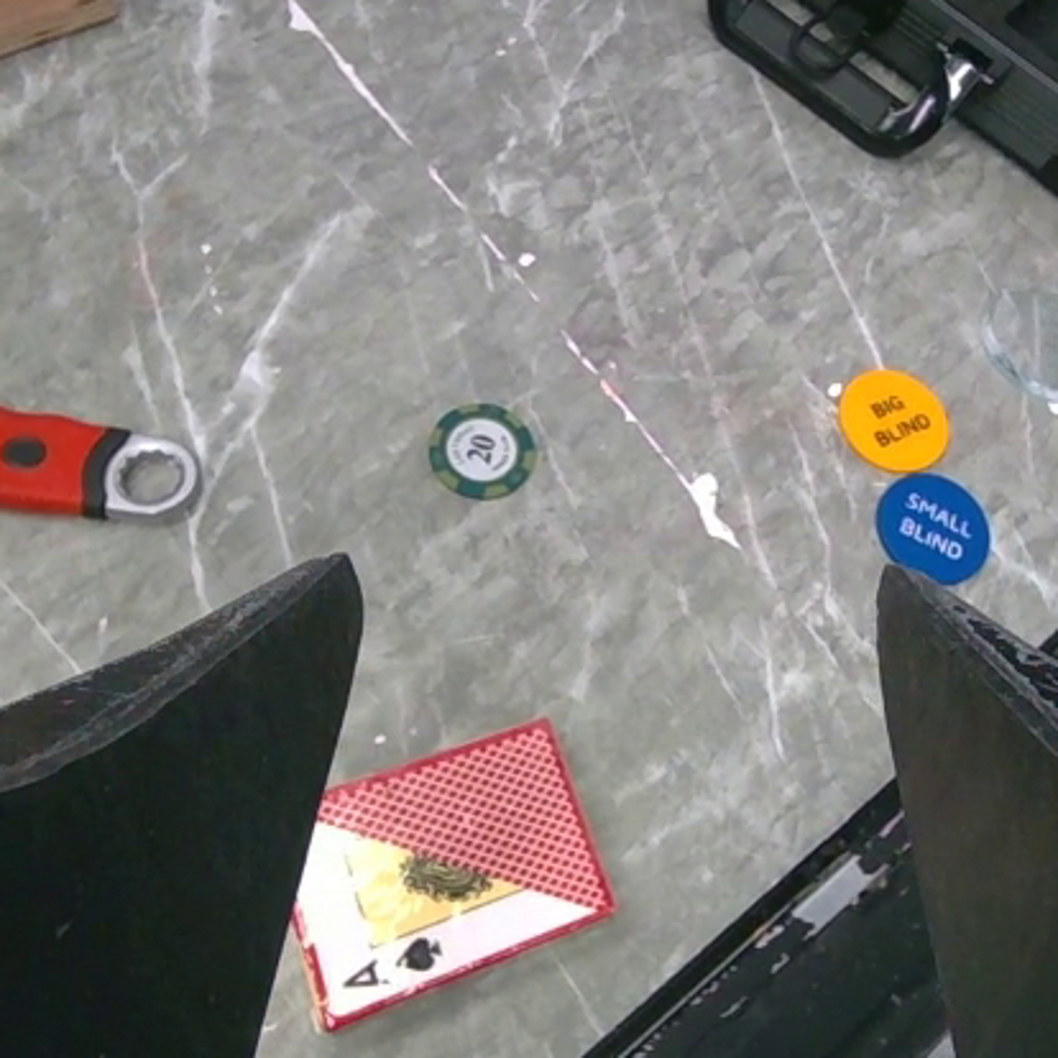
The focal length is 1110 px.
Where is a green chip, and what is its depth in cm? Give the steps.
Position in the image: (486, 451)
Endpoints: (428, 452), (535, 452)
Size in the image = 535 − 428 = 107 px
Actual size ≈ 4.1 cm
Distance = focal length × actual size ÷ size in the image = 1110 × 4.1 ÷ 107 = 42.5 cm
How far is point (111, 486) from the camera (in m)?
0.372
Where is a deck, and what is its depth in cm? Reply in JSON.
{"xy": [453, 867], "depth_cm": 33.3}
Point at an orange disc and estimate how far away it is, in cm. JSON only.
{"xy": [890, 420], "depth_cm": 46.9}
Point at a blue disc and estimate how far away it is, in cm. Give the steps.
Position in the image: (928, 527)
Endpoints: (879, 499), (991, 555)
Size in the image = √((991 − 879)² + (555 − 499)²) = 125 px
Actual size ≈ 5.1 cm
Distance = focal length × actual size ÷ size in the image = 1110 × 5.1 ÷ 125 = 45.3 cm
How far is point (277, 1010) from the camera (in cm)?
32.4
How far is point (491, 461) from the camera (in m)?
0.421
